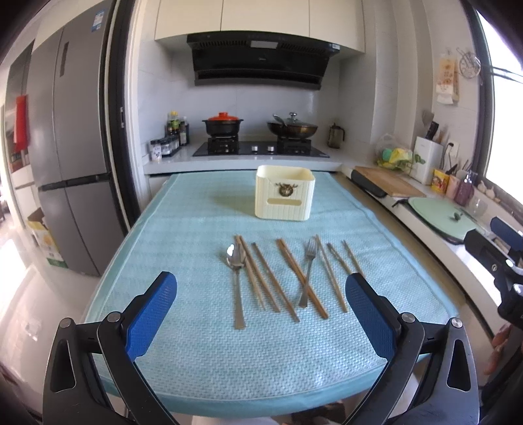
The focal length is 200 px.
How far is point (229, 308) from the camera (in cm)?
31.6
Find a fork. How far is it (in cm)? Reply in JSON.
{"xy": [311, 250], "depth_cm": 45.5}
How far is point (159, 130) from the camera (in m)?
1.033
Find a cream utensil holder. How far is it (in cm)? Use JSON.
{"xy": [284, 189], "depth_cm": 52.2}
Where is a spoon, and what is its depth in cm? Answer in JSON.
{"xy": [235, 251], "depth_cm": 42.8}
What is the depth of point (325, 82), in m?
1.220
